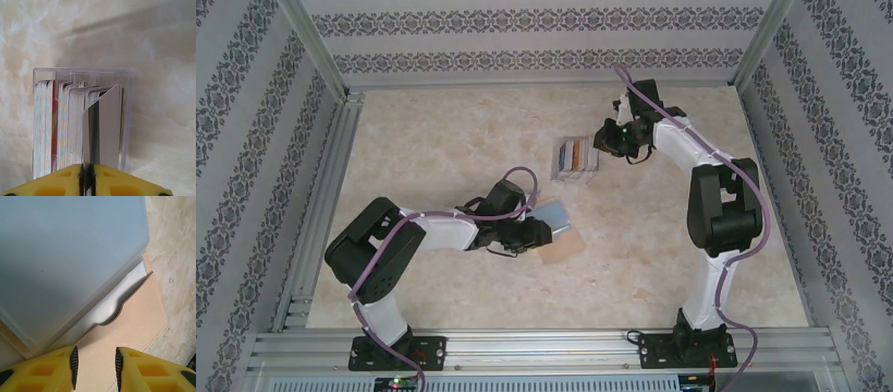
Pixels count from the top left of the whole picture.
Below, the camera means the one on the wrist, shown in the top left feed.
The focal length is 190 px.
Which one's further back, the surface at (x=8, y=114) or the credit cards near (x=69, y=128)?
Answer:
The surface at (x=8, y=114)
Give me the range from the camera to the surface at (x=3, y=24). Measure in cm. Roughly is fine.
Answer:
Approximately 25 cm
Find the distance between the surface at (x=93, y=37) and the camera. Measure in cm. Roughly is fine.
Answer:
Approximately 19 cm
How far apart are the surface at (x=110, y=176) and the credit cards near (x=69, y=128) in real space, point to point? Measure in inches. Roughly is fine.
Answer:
Approximately 2 in
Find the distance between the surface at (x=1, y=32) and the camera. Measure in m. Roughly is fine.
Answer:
Approximately 0.26 m
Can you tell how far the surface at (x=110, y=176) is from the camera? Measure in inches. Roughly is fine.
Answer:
Approximately 3 in
